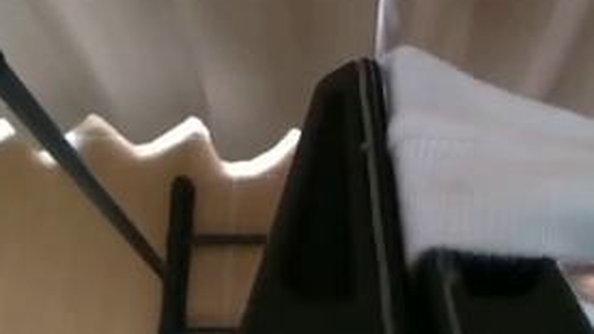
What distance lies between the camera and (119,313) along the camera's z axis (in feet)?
4.220

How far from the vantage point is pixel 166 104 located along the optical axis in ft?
4.247

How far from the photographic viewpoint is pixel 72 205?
1.384m

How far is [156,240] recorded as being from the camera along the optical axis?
52.35 inches

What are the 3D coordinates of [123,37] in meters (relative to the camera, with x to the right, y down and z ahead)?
(-0.256, -0.194, 1.042)

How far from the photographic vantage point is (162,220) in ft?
4.416

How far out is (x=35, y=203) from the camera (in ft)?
4.567

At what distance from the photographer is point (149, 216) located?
1352mm

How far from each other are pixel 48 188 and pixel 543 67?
37.63 inches

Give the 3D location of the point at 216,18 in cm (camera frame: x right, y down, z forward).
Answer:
(-10.9, -20.5, 95.2)

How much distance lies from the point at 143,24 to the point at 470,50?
50.8cm

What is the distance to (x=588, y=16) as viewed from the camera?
1.021m

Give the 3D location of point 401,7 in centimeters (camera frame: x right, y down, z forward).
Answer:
(13.9, -21.1, 90.5)

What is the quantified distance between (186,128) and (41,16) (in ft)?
1.542

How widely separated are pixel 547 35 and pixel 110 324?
0.885 metres

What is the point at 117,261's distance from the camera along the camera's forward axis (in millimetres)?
1329
